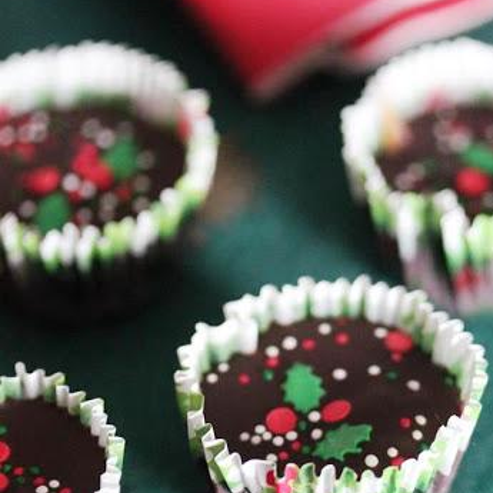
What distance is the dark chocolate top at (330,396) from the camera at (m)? 0.268 m.
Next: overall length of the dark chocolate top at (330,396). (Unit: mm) 34 mm.
